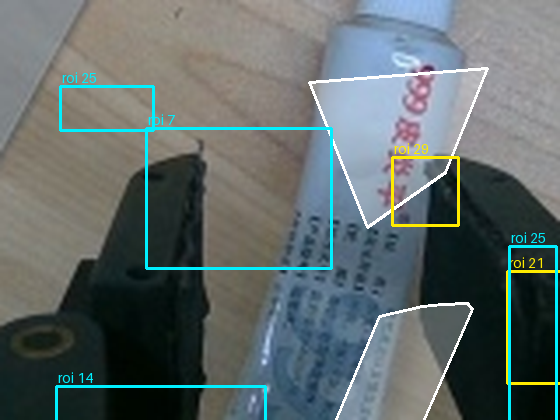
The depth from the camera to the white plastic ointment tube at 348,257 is 0.10 meters.
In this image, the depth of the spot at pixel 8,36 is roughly 0.13 meters.
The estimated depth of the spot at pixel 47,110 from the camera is 0.13 meters.
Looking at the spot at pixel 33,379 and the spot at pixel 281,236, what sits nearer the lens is the spot at pixel 33,379.
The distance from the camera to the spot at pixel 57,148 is 0.13 meters.
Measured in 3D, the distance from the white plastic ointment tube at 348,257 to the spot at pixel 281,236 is 0.04 meters.
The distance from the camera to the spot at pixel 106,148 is 0.13 meters.
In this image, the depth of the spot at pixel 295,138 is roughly 0.13 meters.
